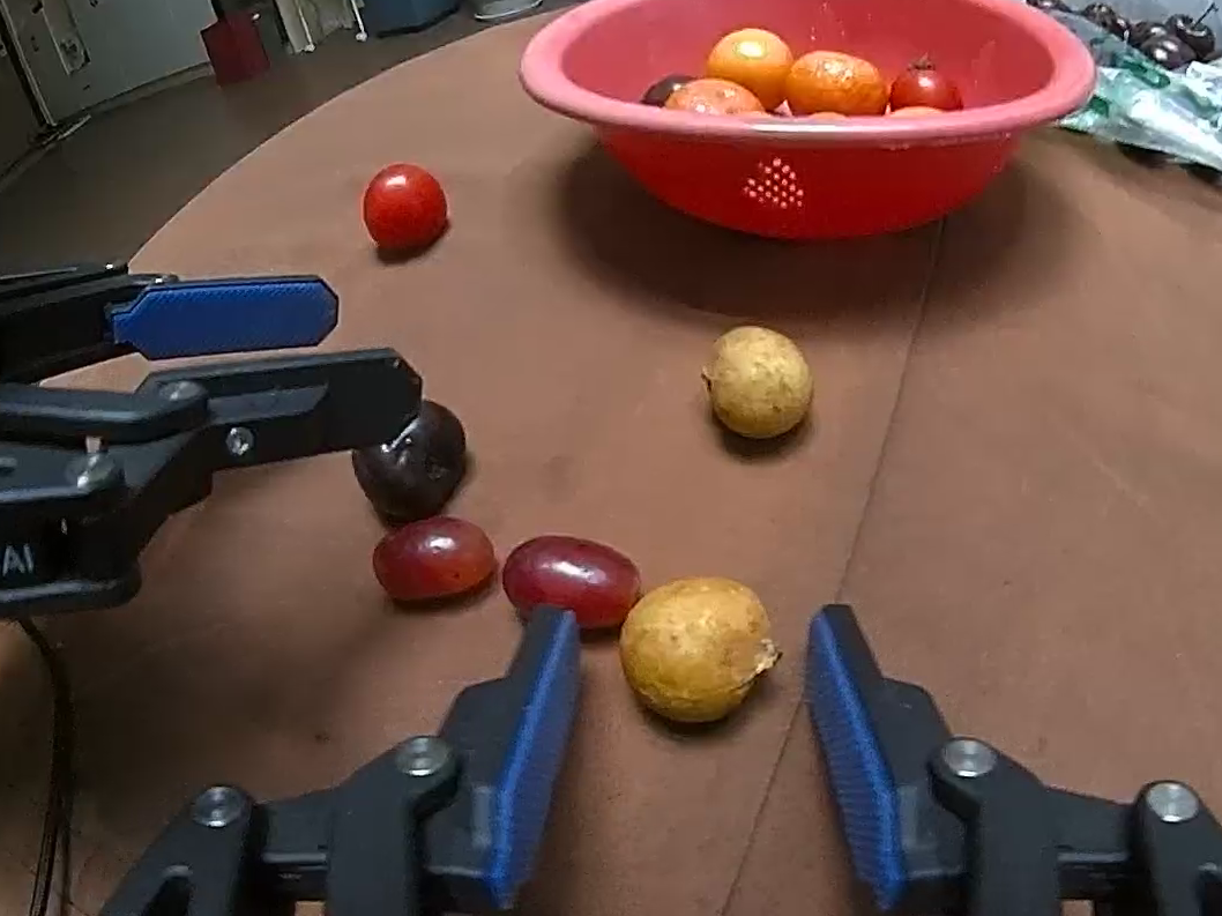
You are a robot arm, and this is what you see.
- sensor-to-red bowl distance: 18 centimetres
- the red tomato at (401, 208) camera depth: 23 centimetres
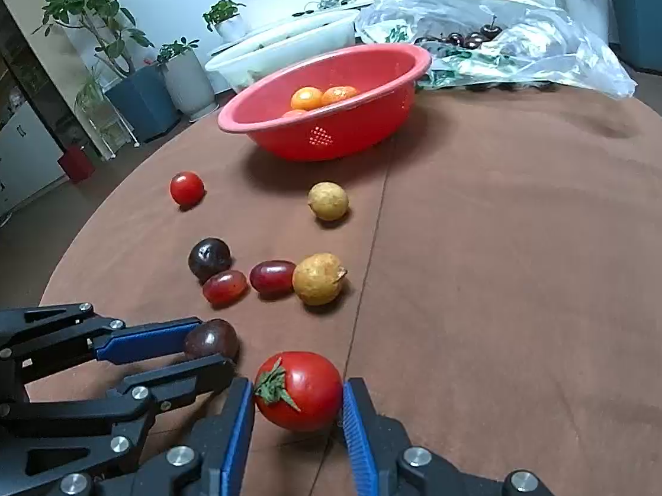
- sensor-to-red tomato at (300, 378) distance: 11 centimetres
- the small yellow fruit at (317, 279) camera depth: 18 centimetres
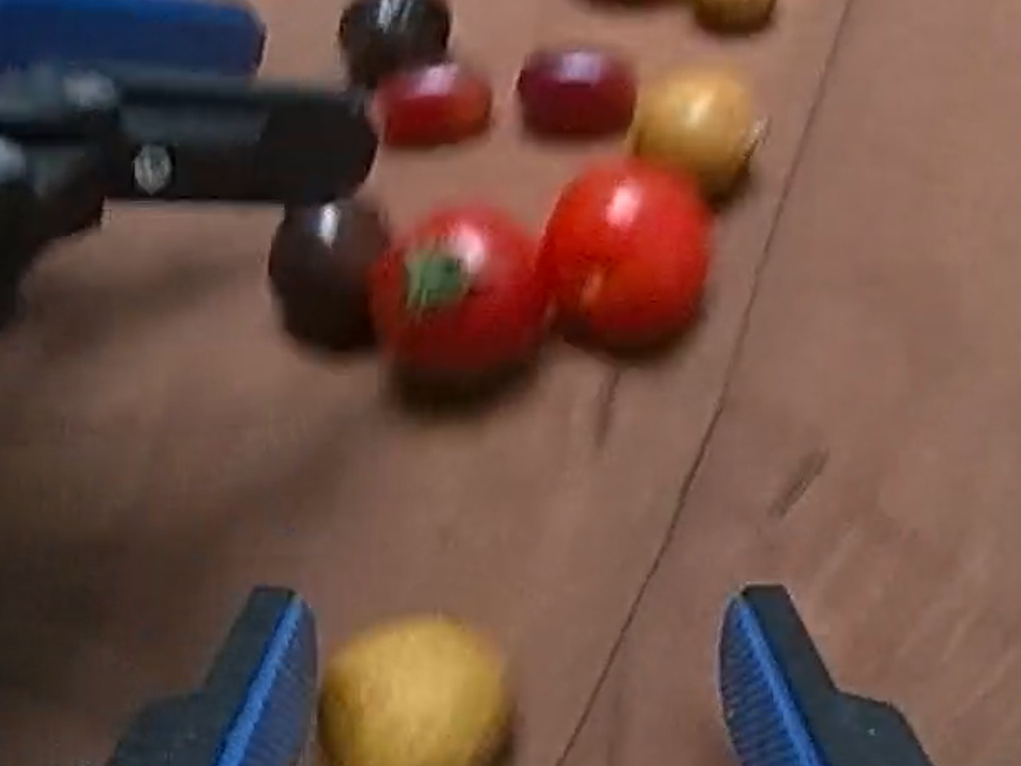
- sensor-to-yellow-brown round fruit at (413, 695) distance: 13 centimetres
- the cherry tomato at (626, 245) camera depth: 17 centimetres
